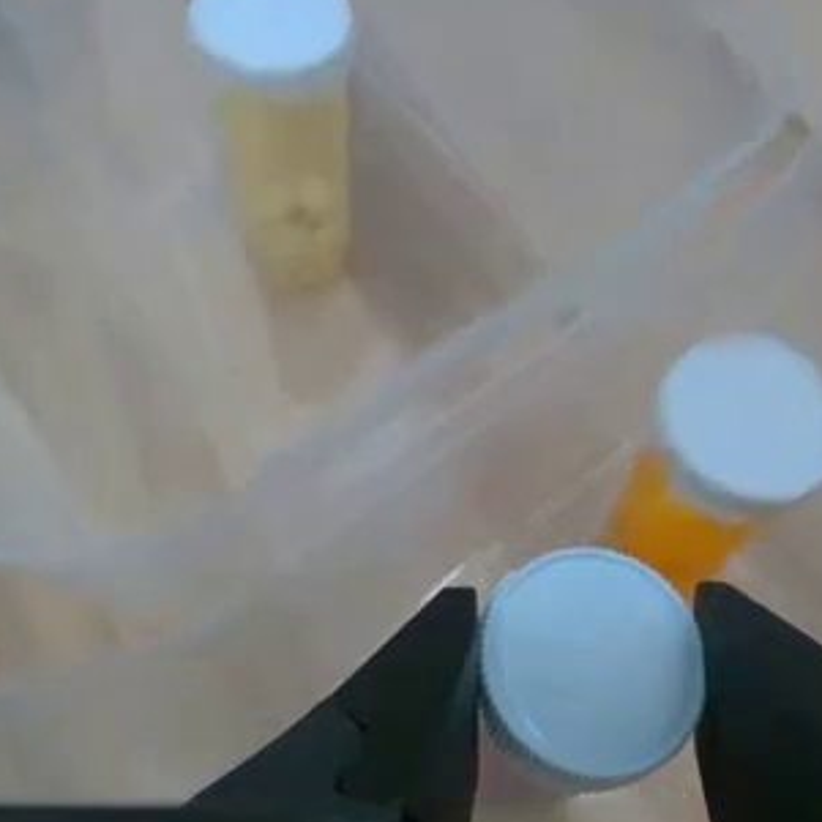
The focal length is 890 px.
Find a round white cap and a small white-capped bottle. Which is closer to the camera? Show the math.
Round white cap: at (593, 667), depth ≈ 10.0 cm
Small white-capped bottle: at (274, 20), depth ≈ 14.9 cm
Compare the depths: 10.0 < 14.9
Closer: round white cap
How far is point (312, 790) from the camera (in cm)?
6.1
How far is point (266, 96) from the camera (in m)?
0.151
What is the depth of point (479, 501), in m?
0.190
